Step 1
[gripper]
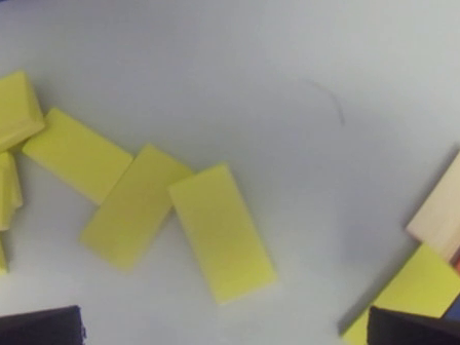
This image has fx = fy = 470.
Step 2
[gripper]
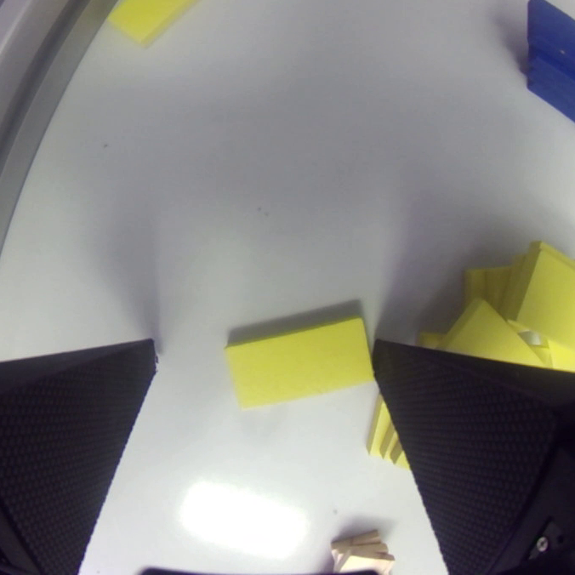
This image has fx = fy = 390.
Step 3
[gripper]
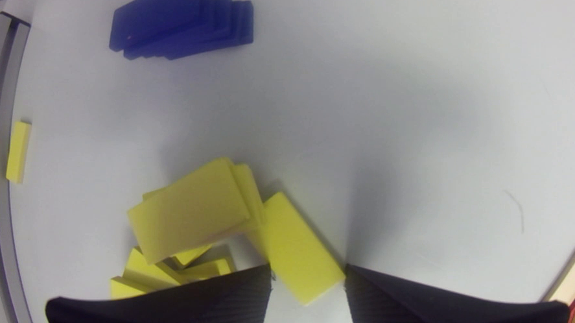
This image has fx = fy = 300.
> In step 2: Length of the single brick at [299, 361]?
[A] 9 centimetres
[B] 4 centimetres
[B] 4 centimetres
